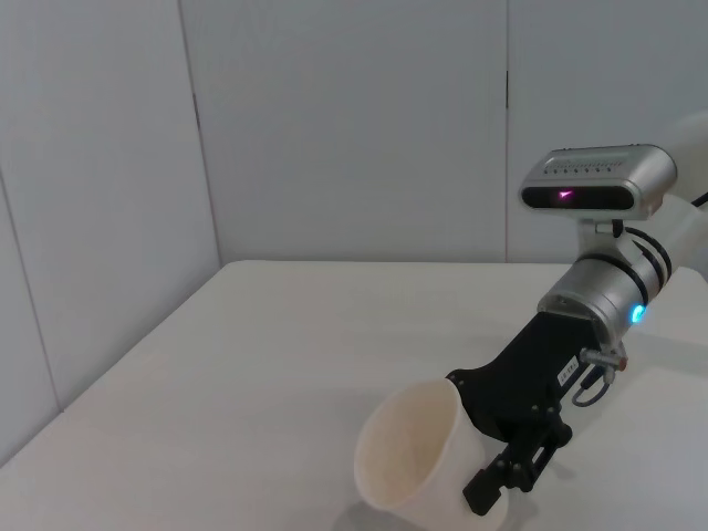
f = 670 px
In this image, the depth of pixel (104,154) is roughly 65.8 cm.
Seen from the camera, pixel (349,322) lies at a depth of 73.2 cm.
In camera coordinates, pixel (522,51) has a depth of 77.1 cm.
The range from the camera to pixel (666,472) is 47.7 cm.
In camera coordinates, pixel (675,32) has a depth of 73.8 cm.
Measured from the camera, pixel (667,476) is 47.4 cm away.
